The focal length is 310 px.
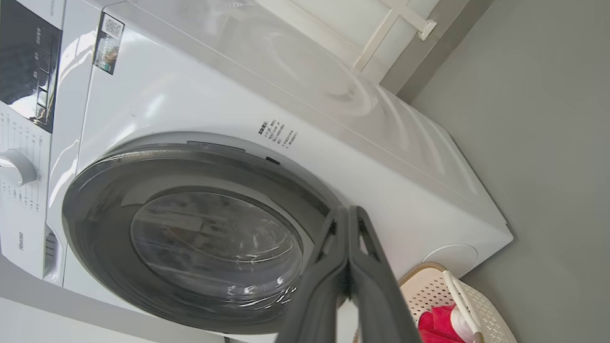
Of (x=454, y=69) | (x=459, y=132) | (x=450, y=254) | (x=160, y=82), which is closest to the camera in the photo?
(x=160, y=82)

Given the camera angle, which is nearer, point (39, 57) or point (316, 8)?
point (39, 57)

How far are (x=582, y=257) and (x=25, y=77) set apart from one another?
804mm

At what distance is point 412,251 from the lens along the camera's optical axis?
0.53m

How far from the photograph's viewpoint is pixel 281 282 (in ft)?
2.00

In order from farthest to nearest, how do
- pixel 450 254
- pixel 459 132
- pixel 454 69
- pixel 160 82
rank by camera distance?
pixel 454 69 → pixel 459 132 → pixel 450 254 → pixel 160 82

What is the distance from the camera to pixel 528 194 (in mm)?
530

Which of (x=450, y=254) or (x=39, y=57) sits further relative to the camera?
(x=450, y=254)

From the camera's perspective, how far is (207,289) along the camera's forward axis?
0.64 meters

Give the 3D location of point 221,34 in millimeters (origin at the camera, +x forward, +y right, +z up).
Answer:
(450, -124, 201)

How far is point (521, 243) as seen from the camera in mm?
501

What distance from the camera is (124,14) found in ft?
1.15

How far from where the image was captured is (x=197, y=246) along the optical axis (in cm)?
58.2

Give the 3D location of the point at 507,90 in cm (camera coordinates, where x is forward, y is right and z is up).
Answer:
(70.4, 50.3, 20.3)

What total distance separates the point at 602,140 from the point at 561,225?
0.513 ft

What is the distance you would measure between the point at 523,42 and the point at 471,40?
0.26m

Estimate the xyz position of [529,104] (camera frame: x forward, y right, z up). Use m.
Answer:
(0.618, 0.495, 0.147)

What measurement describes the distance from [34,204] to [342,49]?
103.5cm

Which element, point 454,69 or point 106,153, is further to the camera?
point 454,69

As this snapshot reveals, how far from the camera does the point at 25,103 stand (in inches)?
16.78

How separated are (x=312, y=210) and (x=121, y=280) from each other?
15.31 inches

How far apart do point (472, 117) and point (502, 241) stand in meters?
0.40

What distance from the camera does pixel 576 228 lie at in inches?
16.75
